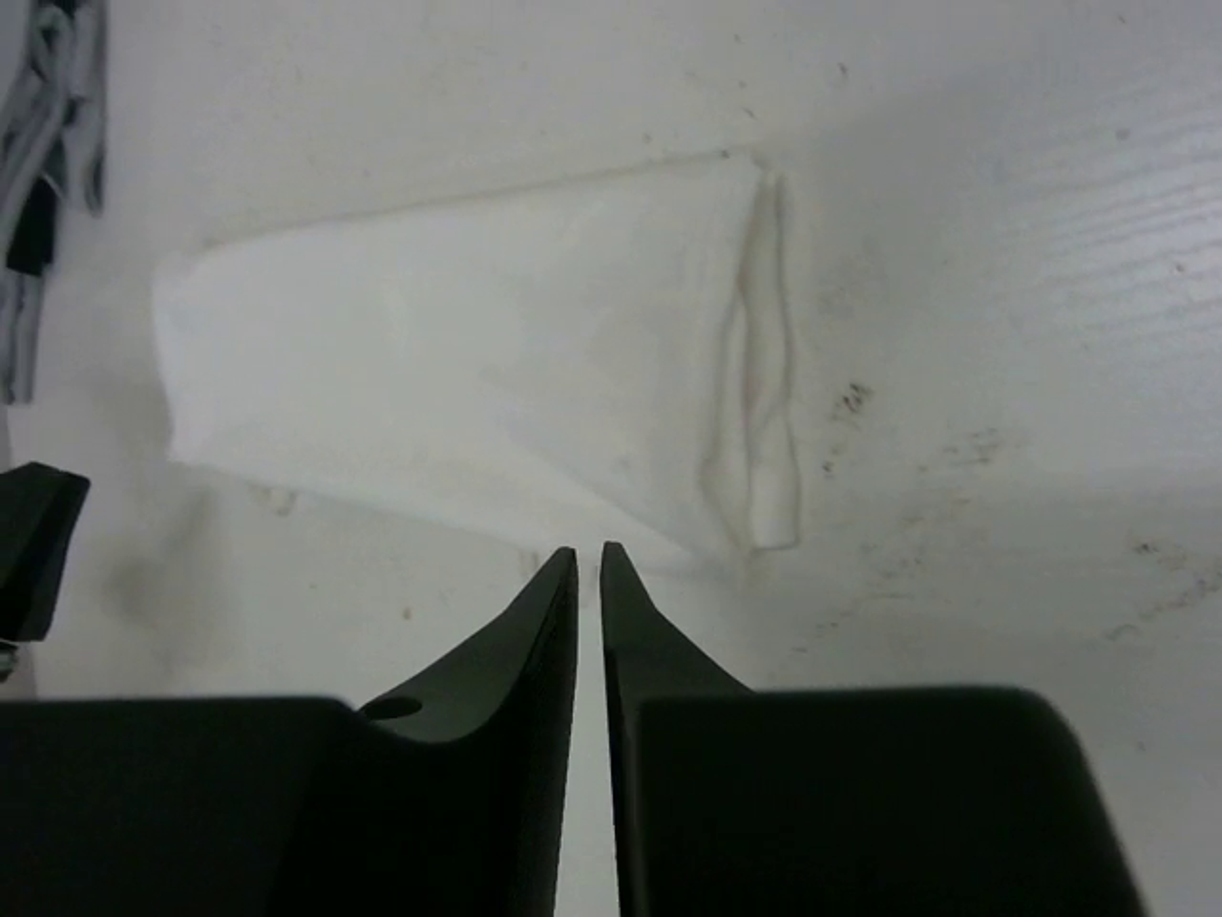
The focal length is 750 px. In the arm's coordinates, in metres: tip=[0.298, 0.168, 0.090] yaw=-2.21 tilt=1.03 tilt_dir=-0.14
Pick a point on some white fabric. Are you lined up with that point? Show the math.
White fabric: pixel (541, 367)
Where the gripper would land if lowered straight down: (759, 530)
Offset right in the image ≈ -0.077 m
Offset up in the image ≈ 0.050 m
Image right, in the arm's axes = (cos(yaw), sin(yaw)) = (cos(-2.21), sin(-2.21)) = (-0.597, -0.803)
Image up, in the arm's axes = (-sin(yaw), cos(yaw)) = (0.803, -0.597)
Move = offset right * image right + offset up * image up = -0.077 * (-0.597, -0.803) + 0.050 * (0.803, -0.597) = (0.086, 0.032) m
New position = tip + move = (0.298, 0.168) + (0.086, 0.032) = (0.384, 0.200) m
Distance to move = sqrt(0.086^2 + 0.032^2) = 0.092 m
Lined up (within 0.02 m)? 0.092 >= 0.02, so no
